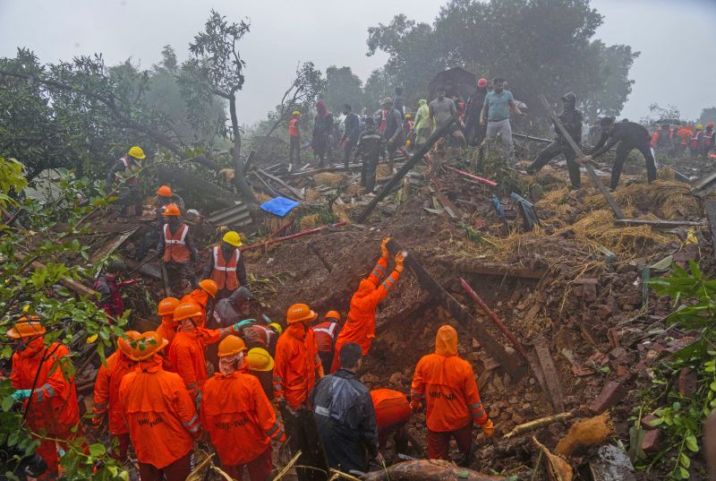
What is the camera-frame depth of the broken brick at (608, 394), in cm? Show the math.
Edges: (620, 381), (594, 413)
Real size across the view ~ 35.5 cm
Size in pixels = sqrt((620 - 594)**2 + (413 - 381)**2) = 41 px
Focal length ~ 430 px
Distance from the camera = focal length * real size / size in pixels = 430 * 35.5 / 41 = 372.3 cm
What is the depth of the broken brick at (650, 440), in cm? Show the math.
Edges: (650, 429), (650, 451)
Real size across the view ~ 15.7 cm
Size in pixels = 451 - 429 = 22 px
Distance from the camera = focal length * real size / size in pixels = 430 * 15.7 / 22 = 306.9 cm
